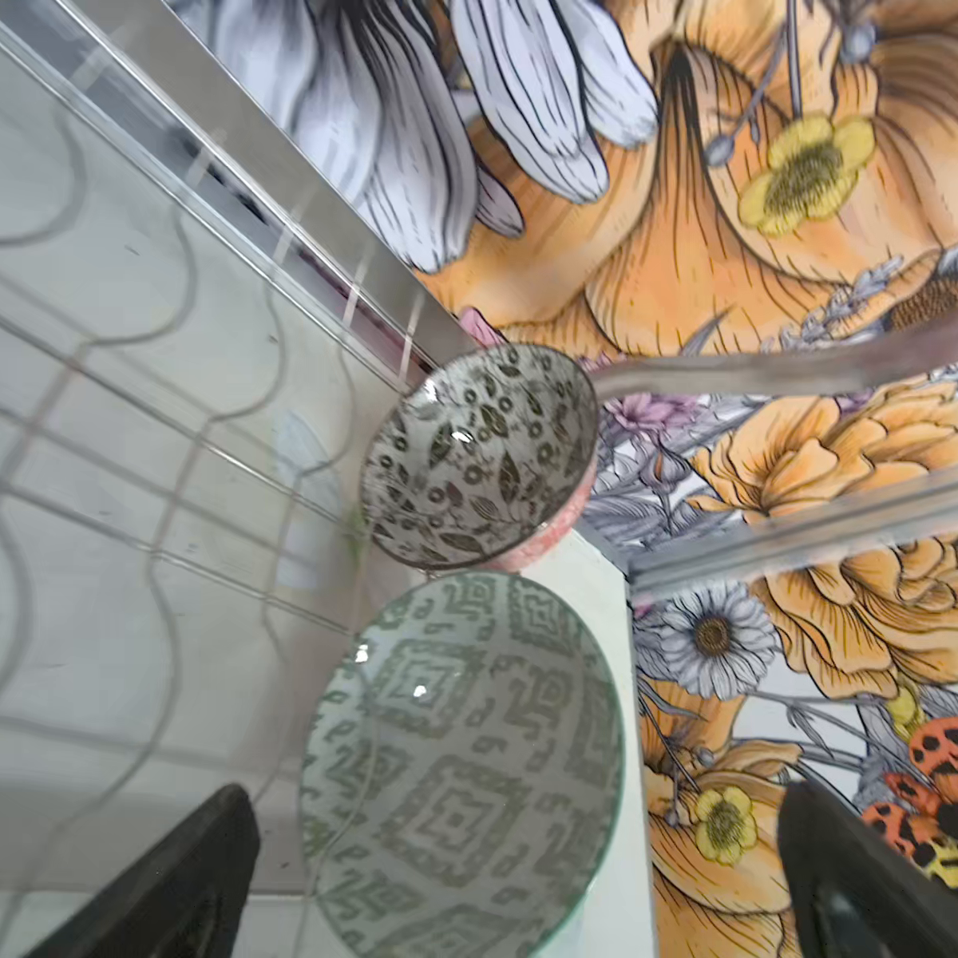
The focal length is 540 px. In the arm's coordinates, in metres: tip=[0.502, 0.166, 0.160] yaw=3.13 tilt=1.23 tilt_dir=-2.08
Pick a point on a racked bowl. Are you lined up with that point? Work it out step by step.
Racked bowl: at (477, 470)
Going straight down, the gripper lands at: (191, 823)
Gap right in the image ≈ 0.100 m
Gap up in the image ≈ 0.158 m
Image right, in the arm's axes = (cos(yaw), sin(yaw)) = (cos(3.13), sin(3.13)) = (-1.000, 0.012)
Image up, in the arm's axes = (-sin(yaw), cos(yaw)) = (-0.012, -1.000)
Move = gap right × image right + gap up × image up = 0.100 × (-1.000, 0.012) + 0.158 × (-0.012, -1.000) = (-0.102, -0.157) m
Goal = tip + move = (0.502, 0.166) + (-0.102, -0.157) = (0.400, 0.009) m
Length of the move = √((-0.102)² + (-0.157)²) = 0.187 m
Lined up (within 0.02 m)? 0.187 ≥ 0.02, so no
